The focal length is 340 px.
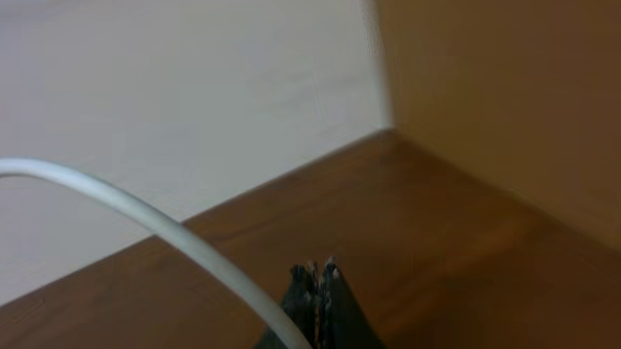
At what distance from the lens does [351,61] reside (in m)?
0.582

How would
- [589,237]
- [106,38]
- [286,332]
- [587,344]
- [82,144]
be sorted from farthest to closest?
[82,144], [106,38], [589,237], [587,344], [286,332]

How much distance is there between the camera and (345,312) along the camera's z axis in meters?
0.066

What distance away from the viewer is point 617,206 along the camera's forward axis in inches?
13.43

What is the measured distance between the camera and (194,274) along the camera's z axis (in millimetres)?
472

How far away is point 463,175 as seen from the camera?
51.2 centimetres

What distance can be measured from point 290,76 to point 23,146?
0.380 m

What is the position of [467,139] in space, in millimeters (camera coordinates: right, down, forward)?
(231, -51, 496)

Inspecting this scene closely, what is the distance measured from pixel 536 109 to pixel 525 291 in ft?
0.646

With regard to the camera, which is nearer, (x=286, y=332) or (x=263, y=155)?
(x=286, y=332)

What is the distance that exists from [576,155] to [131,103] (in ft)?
1.801

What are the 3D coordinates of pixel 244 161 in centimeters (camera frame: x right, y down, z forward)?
(-11.3, -2.2, 57.9)

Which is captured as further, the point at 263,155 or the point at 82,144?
the point at 263,155

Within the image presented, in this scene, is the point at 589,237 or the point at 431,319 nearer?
the point at 431,319

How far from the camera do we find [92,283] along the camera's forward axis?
1.658 feet

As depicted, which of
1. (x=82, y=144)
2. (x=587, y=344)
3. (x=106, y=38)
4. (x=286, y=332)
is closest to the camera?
(x=286, y=332)

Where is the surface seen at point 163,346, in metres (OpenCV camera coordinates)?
(-0.171, 0.200, 0.391)

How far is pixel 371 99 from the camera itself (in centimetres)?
63.4

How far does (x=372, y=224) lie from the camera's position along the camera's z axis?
0.473 m

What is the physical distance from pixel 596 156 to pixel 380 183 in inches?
10.71

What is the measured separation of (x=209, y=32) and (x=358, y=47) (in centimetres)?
24.6

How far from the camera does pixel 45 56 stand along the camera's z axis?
409 mm

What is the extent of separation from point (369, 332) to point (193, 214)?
0.564 metres
